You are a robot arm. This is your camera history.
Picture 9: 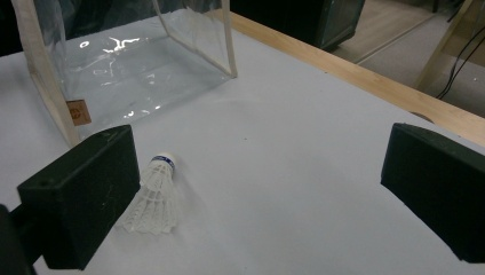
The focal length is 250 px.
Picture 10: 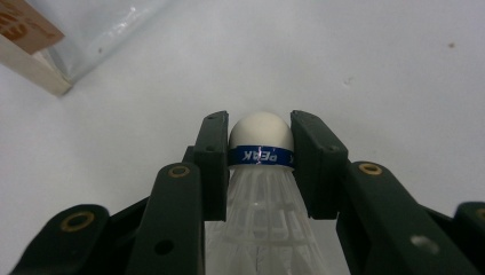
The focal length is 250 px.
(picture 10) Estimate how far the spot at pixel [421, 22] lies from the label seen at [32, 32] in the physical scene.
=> 17.8 centimeters.
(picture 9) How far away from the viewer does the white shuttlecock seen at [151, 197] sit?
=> 24.8 centimeters.
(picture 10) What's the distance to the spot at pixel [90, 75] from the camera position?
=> 14.1 centimeters.
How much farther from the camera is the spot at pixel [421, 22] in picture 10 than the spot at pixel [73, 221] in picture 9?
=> 6.0 centimeters.
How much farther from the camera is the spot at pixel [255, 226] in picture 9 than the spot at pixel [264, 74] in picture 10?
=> 10.5 centimeters.
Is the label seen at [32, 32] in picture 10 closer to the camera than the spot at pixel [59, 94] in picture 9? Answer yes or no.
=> Yes.
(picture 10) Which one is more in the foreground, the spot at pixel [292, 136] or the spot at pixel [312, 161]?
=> The spot at pixel [312, 161].
